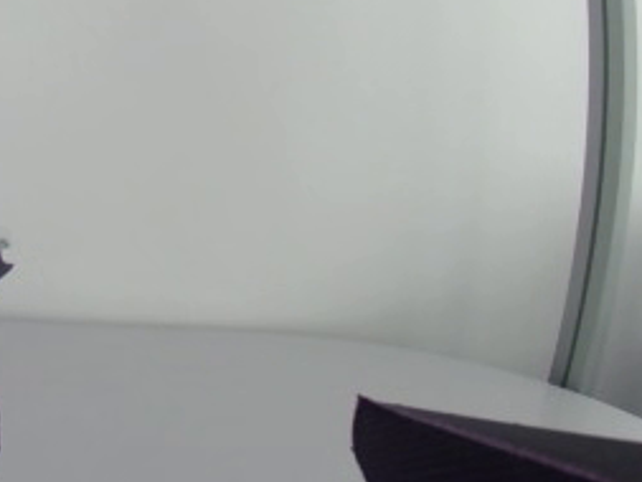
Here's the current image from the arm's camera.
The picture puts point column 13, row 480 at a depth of 35.6 cm.
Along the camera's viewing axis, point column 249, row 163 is 78.3 cm out.
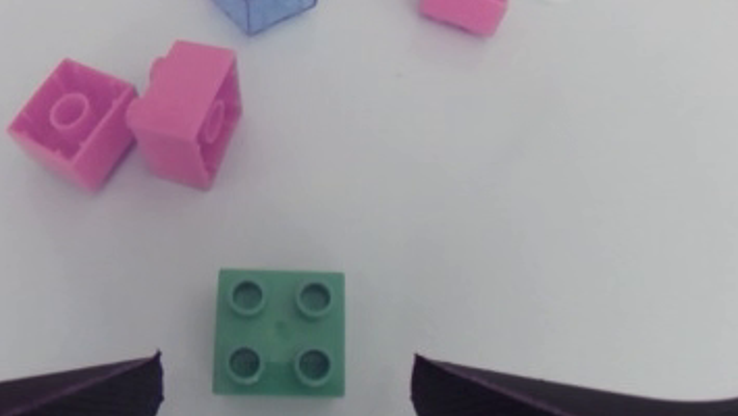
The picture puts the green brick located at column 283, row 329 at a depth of 10.8 cm.
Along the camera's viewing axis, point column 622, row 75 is 19.6 cm out.
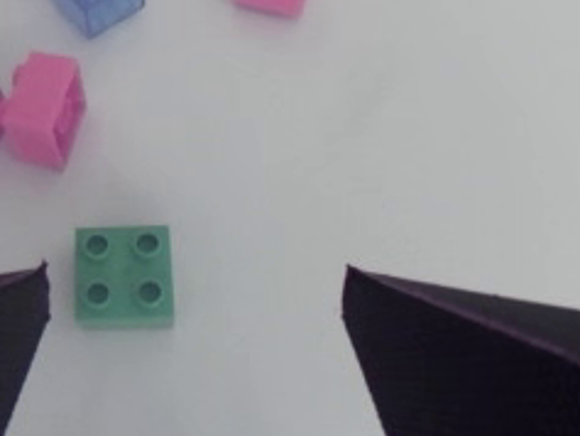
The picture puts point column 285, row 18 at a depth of 24.7 cm.
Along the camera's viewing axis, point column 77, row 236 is 17.3 cm out.
